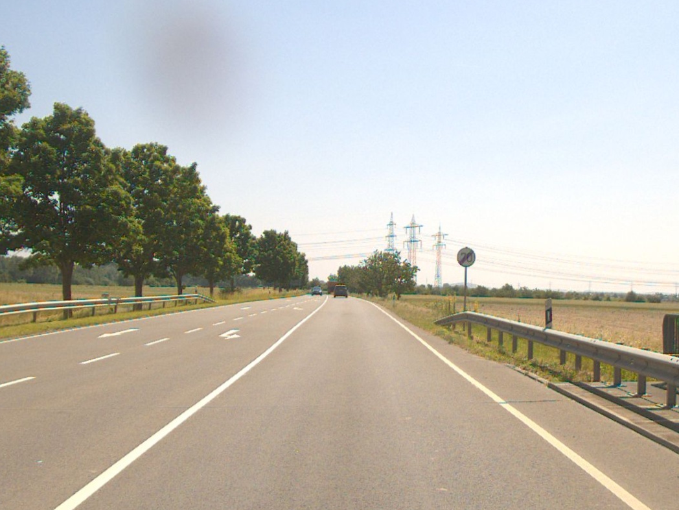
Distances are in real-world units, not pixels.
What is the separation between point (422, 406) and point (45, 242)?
33.5 meters

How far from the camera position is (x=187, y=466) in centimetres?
856

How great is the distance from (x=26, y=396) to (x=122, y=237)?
3680 cm

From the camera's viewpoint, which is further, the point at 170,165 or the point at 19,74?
the point at 170,165

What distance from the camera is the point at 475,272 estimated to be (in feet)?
111

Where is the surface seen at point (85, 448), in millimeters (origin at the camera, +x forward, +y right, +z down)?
(9420, -2271, 1651)

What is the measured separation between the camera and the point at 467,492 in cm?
747

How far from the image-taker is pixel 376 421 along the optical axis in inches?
454

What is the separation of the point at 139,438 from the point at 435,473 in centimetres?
331

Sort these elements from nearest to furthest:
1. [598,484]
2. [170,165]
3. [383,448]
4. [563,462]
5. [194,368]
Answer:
[598,484]
[563,462]
[383,448]
[194,368]
[170,165]

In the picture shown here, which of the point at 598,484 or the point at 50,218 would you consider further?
the point at 50,218

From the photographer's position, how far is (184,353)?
74.9 feet

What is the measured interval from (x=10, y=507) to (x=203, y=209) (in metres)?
72.4

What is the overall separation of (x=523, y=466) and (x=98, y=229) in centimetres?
4159

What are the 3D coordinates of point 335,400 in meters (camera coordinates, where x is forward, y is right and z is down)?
(13.74, -0.05, 1.82)

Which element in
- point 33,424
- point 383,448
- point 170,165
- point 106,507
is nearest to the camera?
point 106,507

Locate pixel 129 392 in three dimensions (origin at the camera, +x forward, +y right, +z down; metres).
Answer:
(14.63, -2.91, 1.82)

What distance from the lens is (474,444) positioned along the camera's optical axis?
9729mm

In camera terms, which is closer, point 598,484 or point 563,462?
point 598,484

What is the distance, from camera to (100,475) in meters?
8.11

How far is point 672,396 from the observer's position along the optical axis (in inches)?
492

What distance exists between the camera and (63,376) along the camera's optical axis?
56.9 feet

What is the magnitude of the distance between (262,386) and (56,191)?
106 feet
